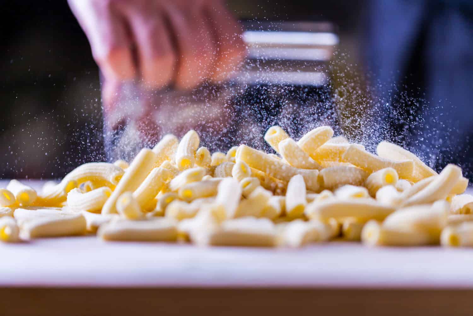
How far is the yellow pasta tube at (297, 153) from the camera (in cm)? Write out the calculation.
Endpoints: (285, 139), (316, 169)
Physical span: about 2.4 cm
Span in the image = sqrt((316 - 285)^2 + (169 - 139)^2) = 43 px
Focal length: about 1170 px
Depth = focal length * physical span / span in the image = 1170 * 2.4 / 43 = 65.3 cm
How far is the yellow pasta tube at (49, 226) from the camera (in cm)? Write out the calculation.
Endpoints: (20, 229), (86, 223)
Physical span: about 3.4 cm
Span in the image = sqrt((86 - 20)^2 + (229 - 223)^2) = 66 px
Depth = focal length * physical span / span in the image = 1170 * 3.4 / 66 = 60.3 cm
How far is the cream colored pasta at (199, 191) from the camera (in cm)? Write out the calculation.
Endpoints: (177, 194), (219, 184)
Physical span: about 2.3 cm
Span in the image = sqrt((219 - 177)^2 + (194 - 184)^2) = 43 px
Depth = focal length * physical span / span in the image = 1170 * 2.3 / 43 = 62.6 cm
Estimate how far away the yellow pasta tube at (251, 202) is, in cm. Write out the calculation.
Endpoints: (261, 187), (243, 217)
Physical span: about 1.8 cm
Span in the image = sqrt((261 - 243)^2 + (217 - 187)^2) = 35 px
Depth = focal length * physical span / span in the image = 1170 * 1.8 / 35 = 60.2 cm
